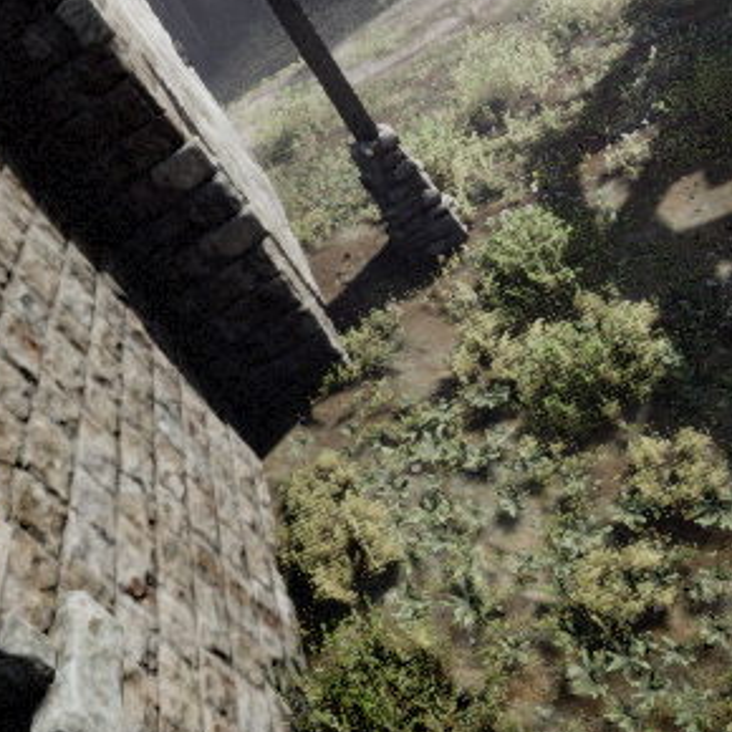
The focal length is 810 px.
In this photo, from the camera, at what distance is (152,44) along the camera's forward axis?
909cm

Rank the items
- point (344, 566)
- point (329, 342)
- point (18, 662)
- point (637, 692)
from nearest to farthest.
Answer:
point (18, 662), point (637, 692), point (344, 566), point (329, 342)

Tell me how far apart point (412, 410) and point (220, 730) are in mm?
3911

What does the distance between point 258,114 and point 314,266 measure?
5.75 m

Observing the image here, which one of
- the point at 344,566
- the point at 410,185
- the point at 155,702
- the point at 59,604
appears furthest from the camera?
the point at 410,185

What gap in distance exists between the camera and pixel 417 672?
5970 mm

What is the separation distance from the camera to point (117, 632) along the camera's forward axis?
4035mm

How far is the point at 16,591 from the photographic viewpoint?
11.9ft

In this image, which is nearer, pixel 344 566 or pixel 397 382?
pixel 344 566

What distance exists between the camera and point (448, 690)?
6.16 metres

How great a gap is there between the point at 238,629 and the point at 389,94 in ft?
36.1

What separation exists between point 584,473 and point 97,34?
18.3ft

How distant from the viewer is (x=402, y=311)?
9628 mm

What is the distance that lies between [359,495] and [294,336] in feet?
6.29

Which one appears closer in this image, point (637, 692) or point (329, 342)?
point (637, 692)

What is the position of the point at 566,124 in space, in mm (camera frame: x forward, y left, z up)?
(11323, -2680, 3360)

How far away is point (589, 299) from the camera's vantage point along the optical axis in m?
8.34

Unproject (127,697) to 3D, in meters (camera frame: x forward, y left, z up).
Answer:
(4.04, 1.20, -1.62)

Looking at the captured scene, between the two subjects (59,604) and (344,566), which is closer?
(59,604)

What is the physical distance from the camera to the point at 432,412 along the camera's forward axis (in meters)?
8.09

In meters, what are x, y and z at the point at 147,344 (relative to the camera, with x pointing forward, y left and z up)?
(7.18, 2.02, 0.21)

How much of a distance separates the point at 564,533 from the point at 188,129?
4.96 metres

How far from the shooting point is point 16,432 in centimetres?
431
